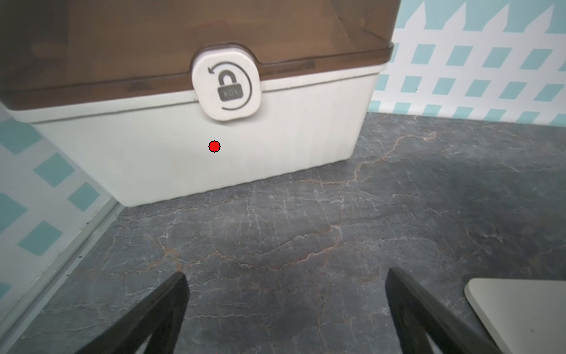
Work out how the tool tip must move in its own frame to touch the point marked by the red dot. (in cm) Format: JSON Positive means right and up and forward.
{"right_cm": -7.4, "up_cm": 1.7, "forward_cm": 13.2}
